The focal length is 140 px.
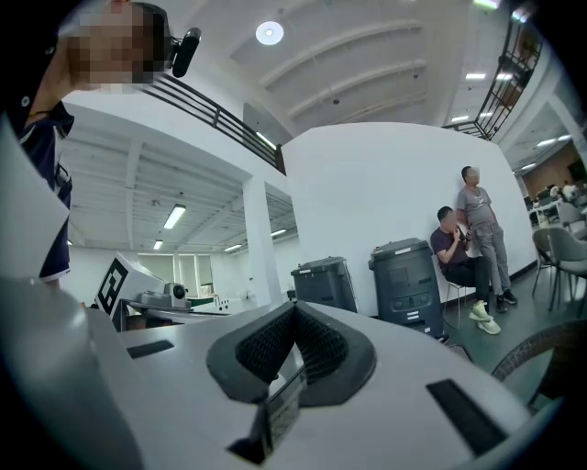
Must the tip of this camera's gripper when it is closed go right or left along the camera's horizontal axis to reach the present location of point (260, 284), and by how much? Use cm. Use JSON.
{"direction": "left", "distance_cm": 38.1}

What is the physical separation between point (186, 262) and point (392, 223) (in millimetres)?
6907

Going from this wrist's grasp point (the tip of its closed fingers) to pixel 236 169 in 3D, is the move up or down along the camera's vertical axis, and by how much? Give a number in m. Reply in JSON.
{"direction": "up", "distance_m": 0.875}

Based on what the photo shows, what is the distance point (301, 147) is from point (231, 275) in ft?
19.428

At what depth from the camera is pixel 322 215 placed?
227.4 cm

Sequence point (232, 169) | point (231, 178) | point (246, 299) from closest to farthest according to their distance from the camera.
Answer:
point (232, 169) → point (231, 178) → point (246, 299)

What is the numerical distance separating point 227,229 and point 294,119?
4.883 metres

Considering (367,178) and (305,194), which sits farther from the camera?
(305,194)

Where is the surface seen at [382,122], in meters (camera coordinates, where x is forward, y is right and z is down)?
(1.771, 1.538, -1.941)

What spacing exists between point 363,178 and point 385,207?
560 mm

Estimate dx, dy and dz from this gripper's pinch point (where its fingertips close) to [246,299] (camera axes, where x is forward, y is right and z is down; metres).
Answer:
(5.737, -2.212, 2.972)

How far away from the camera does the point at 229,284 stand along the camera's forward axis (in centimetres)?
581.2

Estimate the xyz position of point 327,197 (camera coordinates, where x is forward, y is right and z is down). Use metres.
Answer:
(2.243, 0.560, -0.608)

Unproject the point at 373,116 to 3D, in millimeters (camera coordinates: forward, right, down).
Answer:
(4291, 3336, -4968)

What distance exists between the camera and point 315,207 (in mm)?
2348

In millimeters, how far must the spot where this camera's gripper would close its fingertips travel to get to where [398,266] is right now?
1278

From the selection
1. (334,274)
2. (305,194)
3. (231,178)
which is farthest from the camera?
(305,194)

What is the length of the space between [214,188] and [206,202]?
51.8 centimetres

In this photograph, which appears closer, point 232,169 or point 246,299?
point 232,169

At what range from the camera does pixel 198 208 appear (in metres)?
2.620

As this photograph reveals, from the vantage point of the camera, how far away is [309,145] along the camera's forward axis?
2511 millimetres

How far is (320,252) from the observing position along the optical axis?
223.2cm

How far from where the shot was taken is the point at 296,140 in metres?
2.694

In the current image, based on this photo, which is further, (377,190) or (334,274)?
(377,190)

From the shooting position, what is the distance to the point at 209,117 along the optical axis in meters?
1.513

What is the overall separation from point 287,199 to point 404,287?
2369mm

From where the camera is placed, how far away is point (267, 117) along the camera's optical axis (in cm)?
346.1
